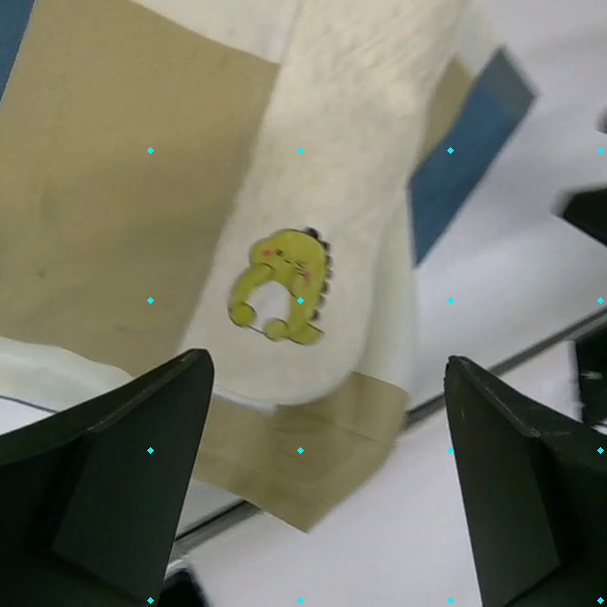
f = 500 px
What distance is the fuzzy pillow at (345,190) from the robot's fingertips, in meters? Looks like 0.133 metres.
